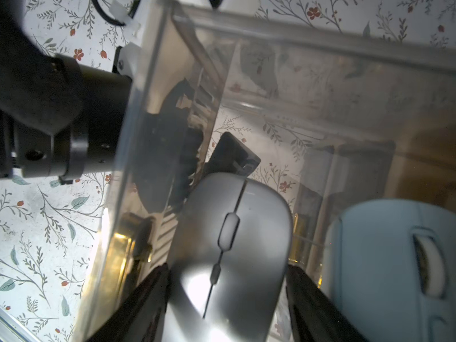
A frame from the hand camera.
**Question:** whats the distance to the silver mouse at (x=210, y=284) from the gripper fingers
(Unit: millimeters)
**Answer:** 19 millimeters

